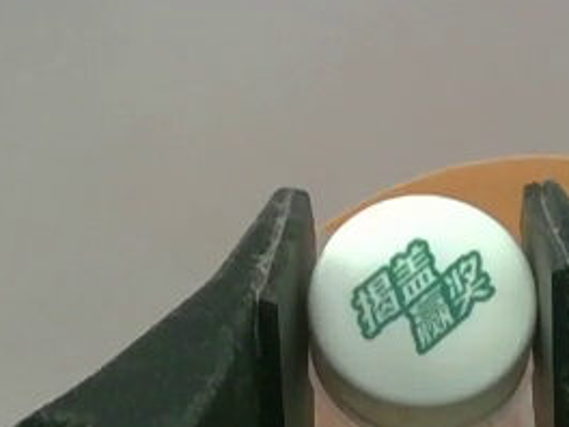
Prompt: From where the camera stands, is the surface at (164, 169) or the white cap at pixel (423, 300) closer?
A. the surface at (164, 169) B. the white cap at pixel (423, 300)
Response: B.

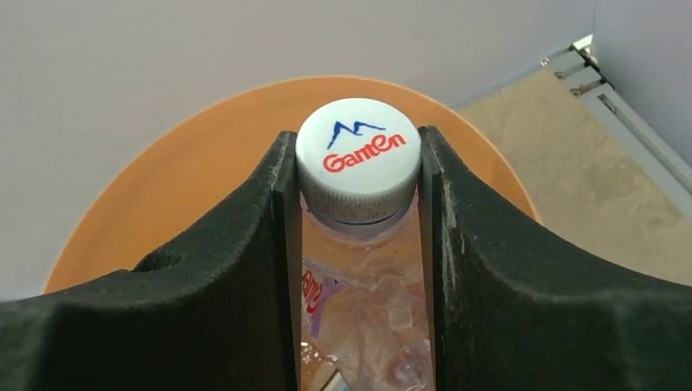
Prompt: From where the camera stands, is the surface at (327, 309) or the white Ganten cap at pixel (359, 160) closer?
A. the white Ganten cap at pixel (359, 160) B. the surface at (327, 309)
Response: A.

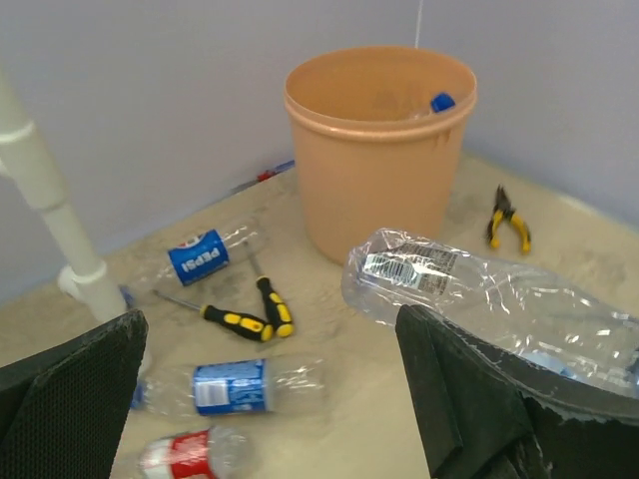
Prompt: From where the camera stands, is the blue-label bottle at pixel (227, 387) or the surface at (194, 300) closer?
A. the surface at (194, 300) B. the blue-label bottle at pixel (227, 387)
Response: B.

